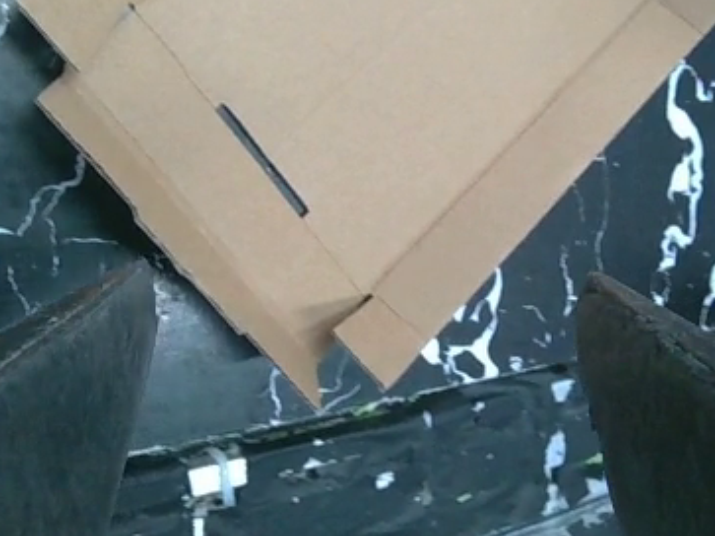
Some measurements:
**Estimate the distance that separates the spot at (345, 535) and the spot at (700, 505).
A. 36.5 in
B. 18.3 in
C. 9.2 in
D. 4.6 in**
C

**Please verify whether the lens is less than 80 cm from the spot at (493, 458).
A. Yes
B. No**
A

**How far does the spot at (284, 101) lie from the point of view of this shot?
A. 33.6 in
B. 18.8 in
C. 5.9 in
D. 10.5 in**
D

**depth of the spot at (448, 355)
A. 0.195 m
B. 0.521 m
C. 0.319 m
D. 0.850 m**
C

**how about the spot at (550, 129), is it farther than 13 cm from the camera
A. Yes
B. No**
A

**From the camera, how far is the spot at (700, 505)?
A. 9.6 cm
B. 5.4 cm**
A

